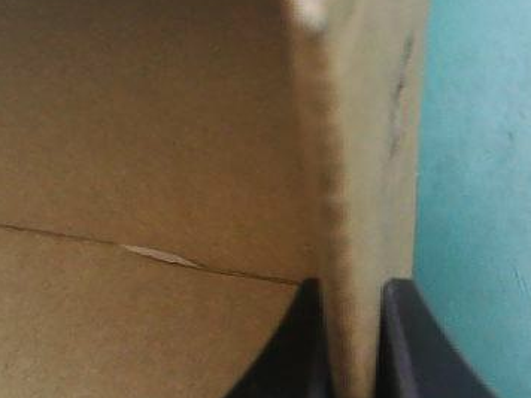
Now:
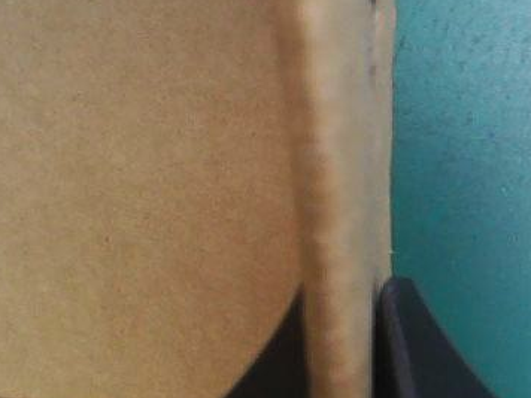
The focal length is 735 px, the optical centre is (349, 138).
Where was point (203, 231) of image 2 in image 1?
out of view
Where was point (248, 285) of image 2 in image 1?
out of view
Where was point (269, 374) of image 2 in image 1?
on the gripper
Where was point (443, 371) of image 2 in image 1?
on the gripper
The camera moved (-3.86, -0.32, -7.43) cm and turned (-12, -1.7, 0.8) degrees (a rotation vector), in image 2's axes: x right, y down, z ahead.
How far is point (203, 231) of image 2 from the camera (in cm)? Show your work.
In image 1: out of view, so can't triangulate
Depth by eye ≈ 17.2 cm
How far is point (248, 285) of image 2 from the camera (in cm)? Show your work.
In image 1: out of view, so can't triangulate
Depth by eye ≈ 17.4 cm
